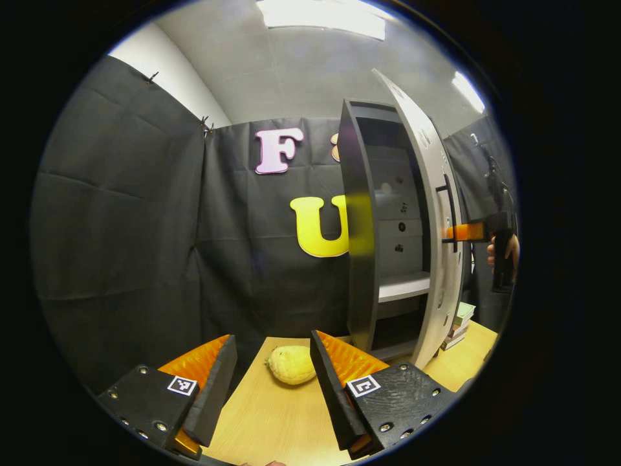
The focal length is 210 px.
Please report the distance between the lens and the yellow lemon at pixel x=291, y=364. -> 560 mm
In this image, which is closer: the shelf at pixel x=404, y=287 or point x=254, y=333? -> the shelf at pixel x=404, y=287
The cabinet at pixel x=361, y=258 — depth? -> 654 mm
